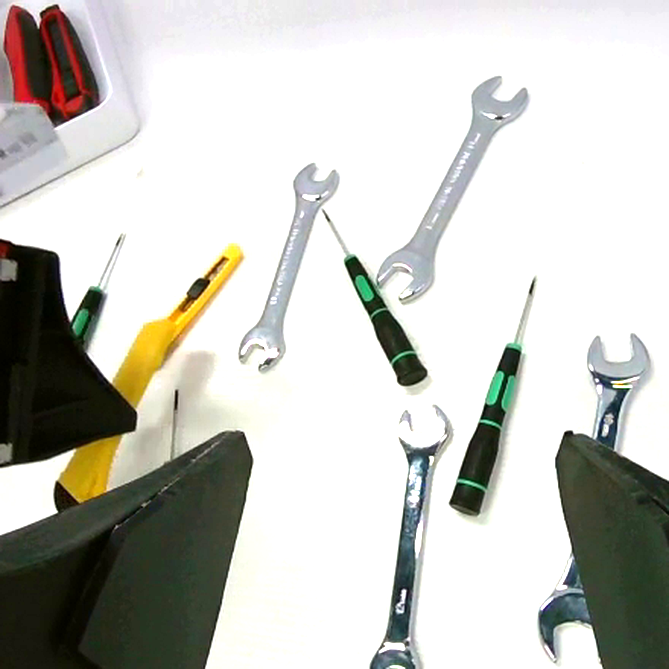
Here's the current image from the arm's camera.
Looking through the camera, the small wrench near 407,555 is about 309 mm away.
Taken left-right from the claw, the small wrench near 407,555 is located 4 mm right.
